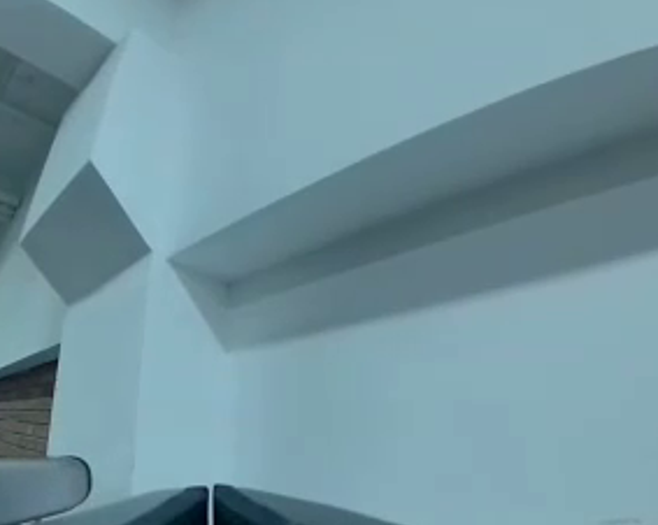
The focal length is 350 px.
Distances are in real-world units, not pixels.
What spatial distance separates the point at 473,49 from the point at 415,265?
0.29 meters

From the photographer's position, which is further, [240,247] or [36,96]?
[36,96]

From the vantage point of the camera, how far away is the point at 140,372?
0.45 metres

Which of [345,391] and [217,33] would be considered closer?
[345,391]

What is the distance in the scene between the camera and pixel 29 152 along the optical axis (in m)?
1.89

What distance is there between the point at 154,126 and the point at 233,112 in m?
0.18

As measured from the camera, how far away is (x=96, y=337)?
55.6 cm

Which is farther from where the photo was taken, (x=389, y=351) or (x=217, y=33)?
(x=217, y=33)

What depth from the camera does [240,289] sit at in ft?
2.22

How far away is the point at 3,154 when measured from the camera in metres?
1.82

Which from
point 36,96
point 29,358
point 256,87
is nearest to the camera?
point 256,87

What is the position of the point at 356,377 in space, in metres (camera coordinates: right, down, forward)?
(0.045, 0.164, 0.504)

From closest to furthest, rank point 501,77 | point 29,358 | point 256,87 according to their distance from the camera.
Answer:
1. point 501,77
2. point 256,87
3. point 29,358

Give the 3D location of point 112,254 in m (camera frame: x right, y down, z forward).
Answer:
(-0.398, -0.027, 0.575)

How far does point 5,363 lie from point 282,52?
5.147 ft

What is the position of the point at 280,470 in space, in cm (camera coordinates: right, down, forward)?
(-6.1, 32.3, 48.8)

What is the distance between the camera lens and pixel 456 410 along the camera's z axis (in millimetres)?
427

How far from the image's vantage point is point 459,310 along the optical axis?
1.568 feet

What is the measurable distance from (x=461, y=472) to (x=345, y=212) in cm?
37.6

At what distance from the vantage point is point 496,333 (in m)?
0.45

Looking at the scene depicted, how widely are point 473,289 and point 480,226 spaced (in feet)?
0.29

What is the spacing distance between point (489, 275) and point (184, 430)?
0.50 meters

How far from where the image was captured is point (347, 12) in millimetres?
567
